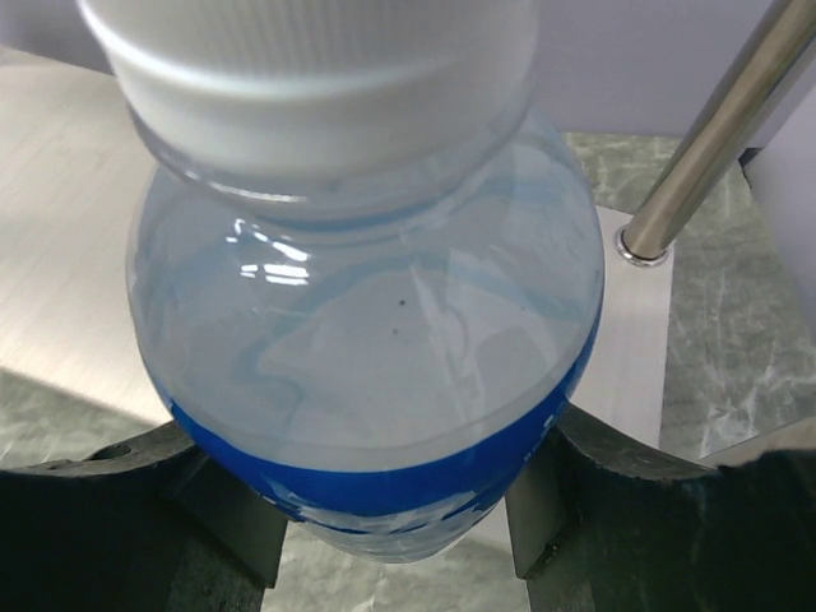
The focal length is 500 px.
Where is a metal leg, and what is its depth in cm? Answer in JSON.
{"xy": [780, 50], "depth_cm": 17.4}
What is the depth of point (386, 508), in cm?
5.5
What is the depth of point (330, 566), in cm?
25.7
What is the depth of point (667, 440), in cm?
29.9
